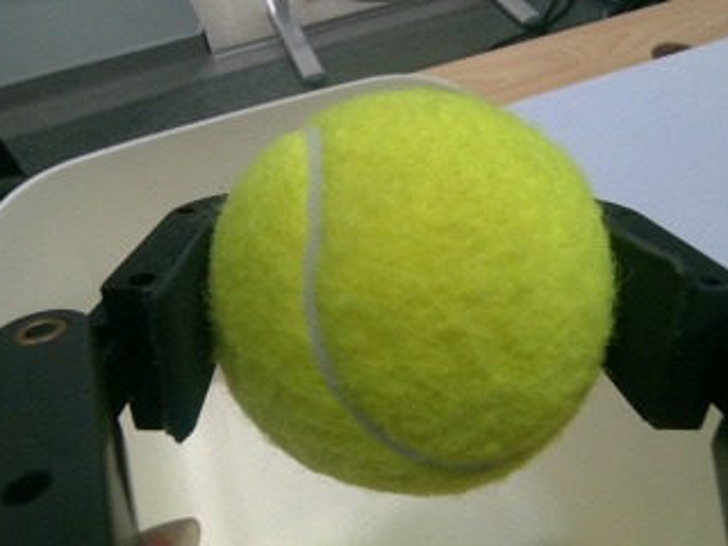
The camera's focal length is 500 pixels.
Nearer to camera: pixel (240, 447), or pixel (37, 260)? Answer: pixel (37, 260)
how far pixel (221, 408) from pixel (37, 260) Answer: 127mm
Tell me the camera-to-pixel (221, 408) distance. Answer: 273mm
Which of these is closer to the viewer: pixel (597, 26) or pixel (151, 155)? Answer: pixel (151, 155)
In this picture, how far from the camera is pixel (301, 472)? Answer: 250mm
